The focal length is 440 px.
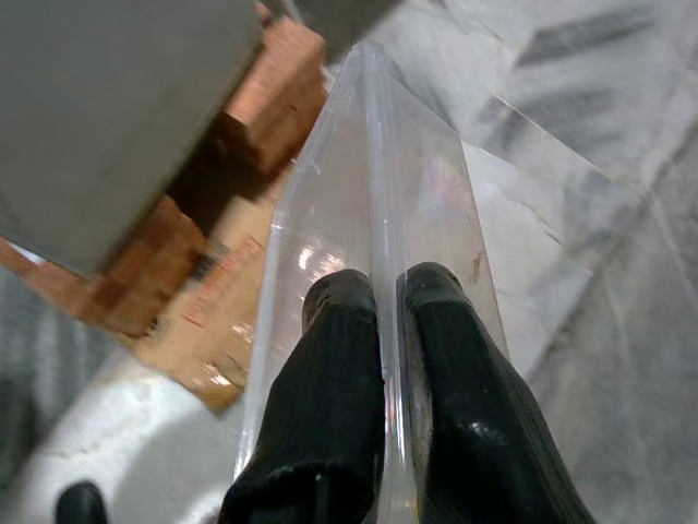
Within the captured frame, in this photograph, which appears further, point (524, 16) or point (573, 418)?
point (524, 16)

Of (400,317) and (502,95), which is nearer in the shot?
(400,317)

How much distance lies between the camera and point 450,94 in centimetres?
89.2

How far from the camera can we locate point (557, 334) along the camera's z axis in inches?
29.85

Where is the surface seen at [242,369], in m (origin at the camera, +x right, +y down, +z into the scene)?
(-0.172, 0.179, 0.703)

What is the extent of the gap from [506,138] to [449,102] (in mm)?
134

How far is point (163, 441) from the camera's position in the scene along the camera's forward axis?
26.61 inches

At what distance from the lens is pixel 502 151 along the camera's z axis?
0.86 m

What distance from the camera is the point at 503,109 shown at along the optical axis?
886 millimetres

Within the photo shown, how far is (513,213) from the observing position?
821 mm

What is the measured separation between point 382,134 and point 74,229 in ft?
1.72

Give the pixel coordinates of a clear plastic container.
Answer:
(371,174)

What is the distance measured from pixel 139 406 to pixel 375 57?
28.21 inches

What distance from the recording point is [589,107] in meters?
0.89

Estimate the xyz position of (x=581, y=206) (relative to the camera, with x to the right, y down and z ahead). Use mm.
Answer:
(442, -97, 834)

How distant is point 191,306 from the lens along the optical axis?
2.398 ft

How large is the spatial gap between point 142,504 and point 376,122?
739 millimetres

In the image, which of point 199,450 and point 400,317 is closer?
point 400,317
